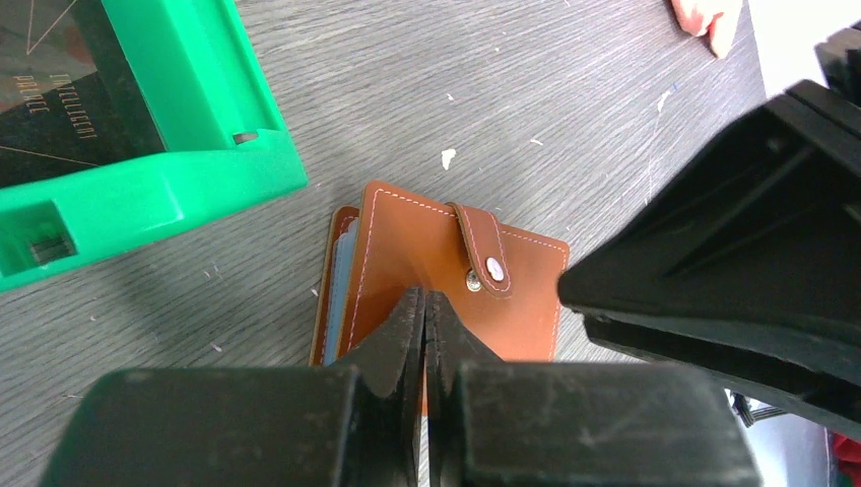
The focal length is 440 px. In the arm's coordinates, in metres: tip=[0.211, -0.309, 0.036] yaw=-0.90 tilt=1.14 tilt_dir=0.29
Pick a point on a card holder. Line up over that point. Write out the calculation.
Card holder: pixel (427, 254)
Where the gripper would land: (384, 299)
Error right in the picture ≈ 0.002 m
Error up in the picture ≈ 0.016 m
Picture right, in the arm's axes = (cos(yaw), sin(yaw)) = (cos(-0.90), sin(-0.90)) = (0.622, -0.783)
Picture up, in the arm's axes = (-sin(yaw), cos(yaw)) = (0.783, 0.622)
Move = error right · picture right + error up · picture up = 0.002 · (0.622, -0.783) + 0.016 · (0.783, 0.622) = (0.014, 0.008) m
Goal = tip + move = (0.211, -0.309) + (0.014, 0.008) = (0.225, -0.301) m
Distance to move = √(0.014² + 0.008²) = 0.016 m
Already lined up (within 0.02 m)? 0.016 < 0.02, so yes
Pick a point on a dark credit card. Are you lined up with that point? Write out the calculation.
Dark credit card: pixel (56, 96)
Where the gripper would land: (384, 299)
Error right in the picture ≈ -0.100 m
Error up in the picture ≈ 0.043 m
Picture right, in the arm's axes = (cos(yaw), sin(yaw)) = (cos(-0.90), sin(-0.90)) = (0.622, -0.783)
Picture up, in the arm's axes = (-sin(yaw), cos(yaw)) = (0.783, 0.622)
Move = error right · picture right + error up · picture up = -0.100 · (0.622, -0.783) + 0.043 · (0.783, 0.622) = (-0.029, 0.105) m
Goal = tip + move = (0.211, -0.309) + (-0.029, 0.105) = (0.182, -0.204) m
Distance to move = √((-0.029)² + 0.105²) = 0.109 m
Lined up (within 0.02 m)? 0.109 ≥ 0.02, so no
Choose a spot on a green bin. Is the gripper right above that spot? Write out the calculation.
Green bin: pixel (193, 174)
Where the gripper would land: (384, 299)
Error right in the picture ≈ -0.081 m
Error up in the picture ≈ 0.017 m
Picture right, in the arm's axes = (cos(yaw), sin(yaw)) = (cos(-0.90), sin(-0.90)) = (0.622, -0.783)
Picture up, in the arm's axes = (-sin(yaw), cos(yaw)) = (0.783, 0.622)
Move = error right · picture right + error up · picture up = -0.081 · (0.622, -0.783) + 0.017 · (0.783, 0.622) = (-0.037, 0.074) m
Goal = tip + move = (0.211, -0.309) + (-0.037, 0.074) = (0.174, -0.235) m
Distance to move = √((-0.037)² + 0.074²) = 0.083 m
Lined up (within 0.02 m)? 0.083 ≥ 0.02, so no
